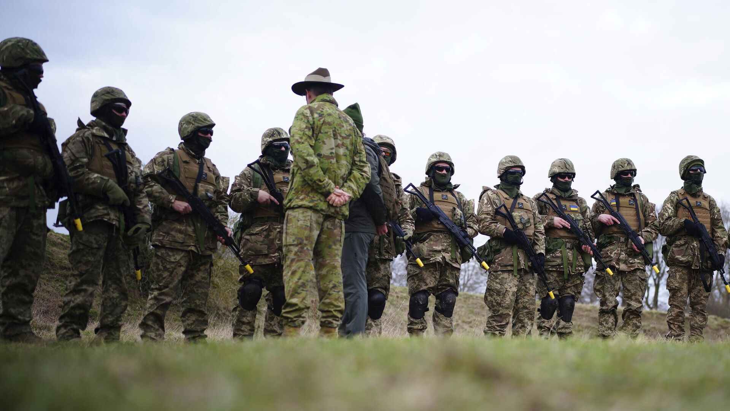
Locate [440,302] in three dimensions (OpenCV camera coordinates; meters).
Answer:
(1.12, 1.44, 8.66)

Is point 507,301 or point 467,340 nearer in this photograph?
point 467,340

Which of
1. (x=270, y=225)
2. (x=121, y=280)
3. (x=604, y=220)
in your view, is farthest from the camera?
(x=604, y=220)

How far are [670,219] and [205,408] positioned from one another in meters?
10.1

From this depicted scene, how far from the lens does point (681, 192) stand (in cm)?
1044

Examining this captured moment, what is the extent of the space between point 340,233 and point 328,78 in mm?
1611

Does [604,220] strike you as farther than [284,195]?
Yes

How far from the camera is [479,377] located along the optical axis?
2.79 m

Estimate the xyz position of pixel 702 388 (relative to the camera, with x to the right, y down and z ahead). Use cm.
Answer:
(173, 93, 297)

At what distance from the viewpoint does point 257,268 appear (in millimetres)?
7586

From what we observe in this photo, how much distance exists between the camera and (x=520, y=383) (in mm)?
2746

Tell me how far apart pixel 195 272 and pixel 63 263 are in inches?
402

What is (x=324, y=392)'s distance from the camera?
2361 mm

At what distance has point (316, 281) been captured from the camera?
19.3 feet

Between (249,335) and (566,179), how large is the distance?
6.31 metres

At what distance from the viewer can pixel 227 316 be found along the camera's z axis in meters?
15.1

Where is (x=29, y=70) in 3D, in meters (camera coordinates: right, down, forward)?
(-3.32, -1.33, 5.73)

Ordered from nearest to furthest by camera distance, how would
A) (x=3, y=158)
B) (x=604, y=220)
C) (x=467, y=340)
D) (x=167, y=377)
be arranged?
(x=167, y=377) → (x=467, y=340) → (x=3, y=158) → (x=604, y=220)

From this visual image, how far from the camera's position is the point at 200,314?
7.02m

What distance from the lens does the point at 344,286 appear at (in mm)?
6066

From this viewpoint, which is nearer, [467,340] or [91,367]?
[91,367]

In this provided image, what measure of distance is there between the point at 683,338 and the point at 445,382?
339 inches

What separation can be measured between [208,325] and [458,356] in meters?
11.5
